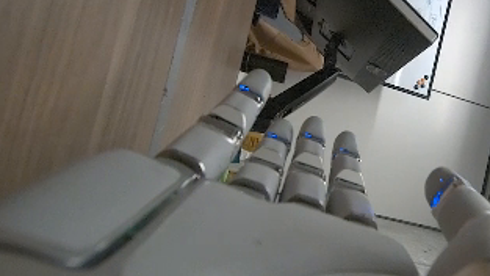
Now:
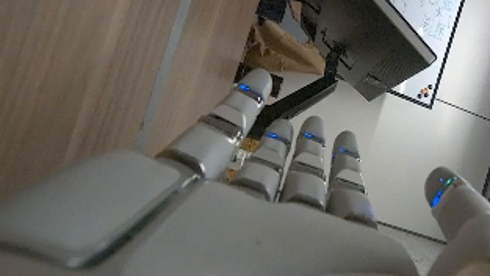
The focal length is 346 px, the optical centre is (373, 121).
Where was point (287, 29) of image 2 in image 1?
[281, 27]
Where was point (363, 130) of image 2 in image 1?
[363, 127]
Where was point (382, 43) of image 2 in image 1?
[381, 28]
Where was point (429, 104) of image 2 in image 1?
[426, 94]
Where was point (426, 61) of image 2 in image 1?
[428, 40]
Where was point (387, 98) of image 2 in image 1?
[384, 91]
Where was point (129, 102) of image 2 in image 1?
[151, 67]
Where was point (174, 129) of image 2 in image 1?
[190, 108]
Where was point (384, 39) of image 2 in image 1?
[383, 24]
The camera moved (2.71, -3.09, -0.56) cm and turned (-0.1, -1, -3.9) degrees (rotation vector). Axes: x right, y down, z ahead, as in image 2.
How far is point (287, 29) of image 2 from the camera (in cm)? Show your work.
Same point in image 1: (281, 27)
Lens distortion: small, but non-square pixels can throw off triangulation
Depth ~ 163.7 cm
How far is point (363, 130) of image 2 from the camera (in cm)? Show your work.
Same point in image 1: (363, 127)
Lens distortion: small
Without the rotation = (363, 127) rotated by (0.1, 1, 3.9) degrees = (369, 126)
Parallax in x = 369 - 363 = 6 px, too small to triangulate
Depth ~ 236.9 cm
